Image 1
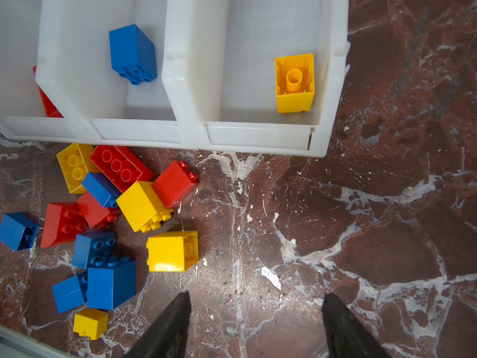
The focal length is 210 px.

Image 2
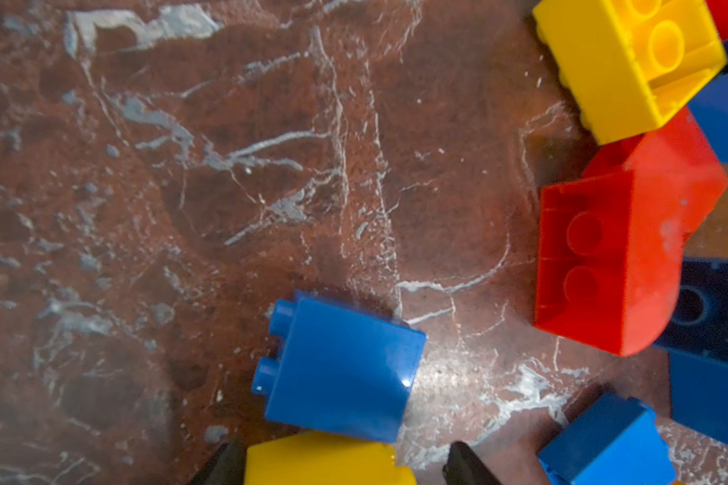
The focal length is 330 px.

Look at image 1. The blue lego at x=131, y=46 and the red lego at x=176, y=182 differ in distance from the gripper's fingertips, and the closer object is the red lego.
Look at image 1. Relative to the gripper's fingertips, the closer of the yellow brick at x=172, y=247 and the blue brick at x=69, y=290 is the yellow brick.
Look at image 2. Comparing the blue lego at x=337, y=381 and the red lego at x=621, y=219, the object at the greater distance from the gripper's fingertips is the red lego.
